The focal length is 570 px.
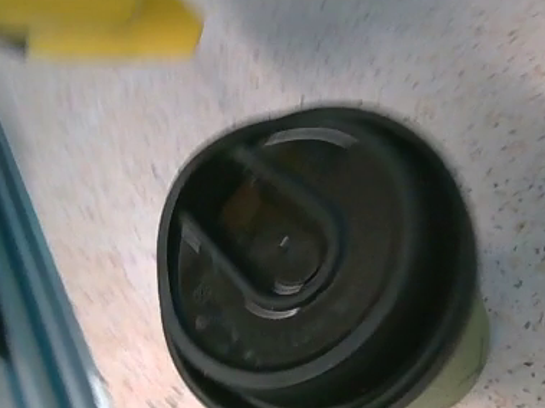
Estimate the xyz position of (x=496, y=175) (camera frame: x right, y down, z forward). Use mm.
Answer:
(99, -13, 242)

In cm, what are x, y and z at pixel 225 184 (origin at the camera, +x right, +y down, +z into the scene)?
(-1.2, -0.5, 15.4)

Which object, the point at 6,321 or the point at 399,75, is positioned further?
the point at 6,321

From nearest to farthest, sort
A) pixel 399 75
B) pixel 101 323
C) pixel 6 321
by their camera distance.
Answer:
pixel 399 75, pixel 101 323, pixel 6 321

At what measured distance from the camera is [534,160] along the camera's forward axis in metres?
0.236

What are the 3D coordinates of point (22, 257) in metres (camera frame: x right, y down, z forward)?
(-0.163, 0.036, 0.384)

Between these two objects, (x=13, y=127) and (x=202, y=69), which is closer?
(x=202, y=69)

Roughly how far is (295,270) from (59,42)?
0.132 metres

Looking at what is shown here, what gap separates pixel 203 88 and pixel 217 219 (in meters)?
0.226

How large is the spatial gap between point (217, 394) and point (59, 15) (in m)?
0.093

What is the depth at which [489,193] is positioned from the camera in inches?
9.46

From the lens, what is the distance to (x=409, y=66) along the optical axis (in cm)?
29.1

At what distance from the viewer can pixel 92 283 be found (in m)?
0.340

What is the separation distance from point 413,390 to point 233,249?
56 millimetres

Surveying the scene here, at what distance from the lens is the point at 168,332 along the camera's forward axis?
143mm

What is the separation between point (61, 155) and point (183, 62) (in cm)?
10.8

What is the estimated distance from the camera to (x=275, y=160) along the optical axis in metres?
0.147

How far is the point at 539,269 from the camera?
0.216 m

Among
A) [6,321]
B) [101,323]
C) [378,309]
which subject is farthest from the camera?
[6,321]

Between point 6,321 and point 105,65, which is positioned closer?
point 6,321

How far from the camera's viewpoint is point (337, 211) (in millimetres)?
131

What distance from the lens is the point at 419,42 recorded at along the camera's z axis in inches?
11.59

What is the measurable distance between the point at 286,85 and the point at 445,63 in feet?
0.298
